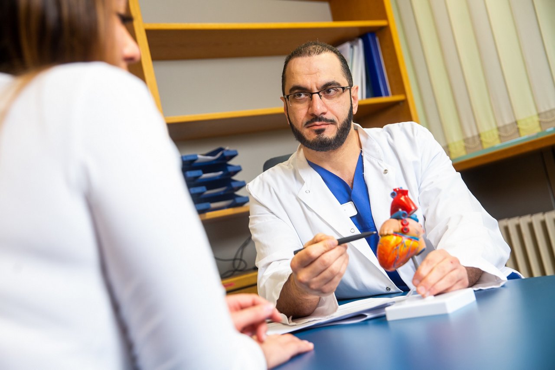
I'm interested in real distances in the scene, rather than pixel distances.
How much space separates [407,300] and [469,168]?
1.94 m

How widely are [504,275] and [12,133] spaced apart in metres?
1.12

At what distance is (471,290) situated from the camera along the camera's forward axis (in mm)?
1029

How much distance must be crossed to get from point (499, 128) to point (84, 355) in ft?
8.67

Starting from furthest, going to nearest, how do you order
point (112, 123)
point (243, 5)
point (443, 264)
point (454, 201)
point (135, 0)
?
1. point (243, 5)
2. point (135, 0)
3. point (454, 201)
4. point (443, 264)
5. point (112, 123)

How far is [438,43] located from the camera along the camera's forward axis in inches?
116

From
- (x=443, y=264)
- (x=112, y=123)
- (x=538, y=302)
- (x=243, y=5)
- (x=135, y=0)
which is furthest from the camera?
(x=243, y=5)

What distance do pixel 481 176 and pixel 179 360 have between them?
2.66m

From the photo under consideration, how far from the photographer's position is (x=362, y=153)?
1.86 metres

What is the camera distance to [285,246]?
1.62 metres

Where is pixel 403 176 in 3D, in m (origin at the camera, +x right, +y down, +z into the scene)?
(0.43, -0.03, 1.76)

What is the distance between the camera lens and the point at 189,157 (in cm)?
230

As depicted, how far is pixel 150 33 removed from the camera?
238 cm

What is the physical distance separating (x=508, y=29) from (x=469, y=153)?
0.66m

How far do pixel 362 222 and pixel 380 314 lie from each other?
0.67 metres

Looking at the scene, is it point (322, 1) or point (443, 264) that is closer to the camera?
point (443, 264)

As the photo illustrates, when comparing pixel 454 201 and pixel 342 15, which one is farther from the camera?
pixel 342 15

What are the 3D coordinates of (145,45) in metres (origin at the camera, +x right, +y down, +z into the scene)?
(-0.59, -0.63, 2.29)

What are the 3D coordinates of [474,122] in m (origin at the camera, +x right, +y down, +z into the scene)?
(1.08, -0.34, 2.81)

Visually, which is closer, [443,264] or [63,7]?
[63,7]

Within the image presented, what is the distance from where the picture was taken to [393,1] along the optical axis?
315cm

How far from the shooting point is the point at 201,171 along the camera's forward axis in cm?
231

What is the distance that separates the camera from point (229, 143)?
2.81 m
